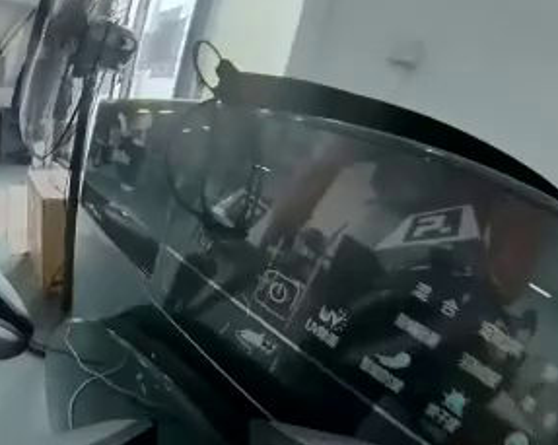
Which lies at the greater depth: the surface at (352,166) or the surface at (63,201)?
The surface at (63,201) is more distant.
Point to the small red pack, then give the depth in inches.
I don't see the small red pack anywhere in the frame.
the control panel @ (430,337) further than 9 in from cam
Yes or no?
no
